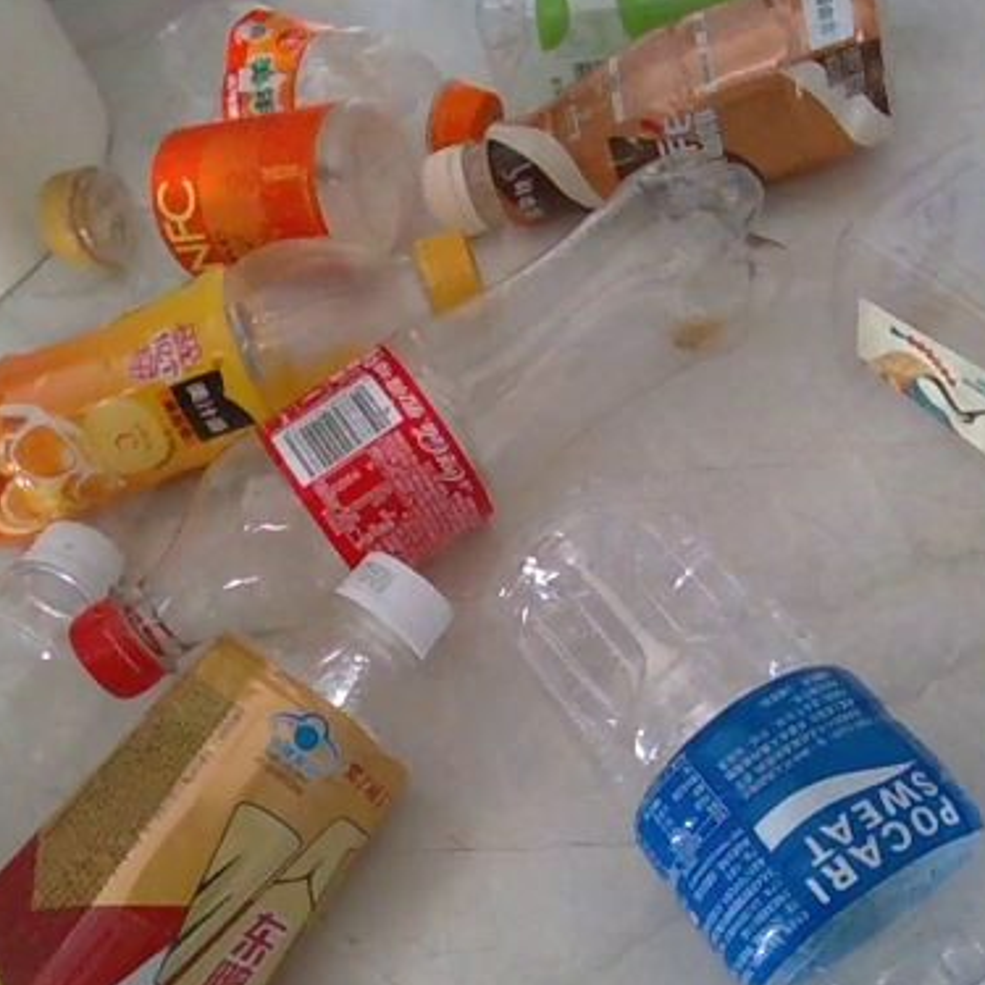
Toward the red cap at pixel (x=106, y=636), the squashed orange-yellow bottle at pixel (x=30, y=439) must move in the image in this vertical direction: down.
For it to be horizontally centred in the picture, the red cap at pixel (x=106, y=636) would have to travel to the right.
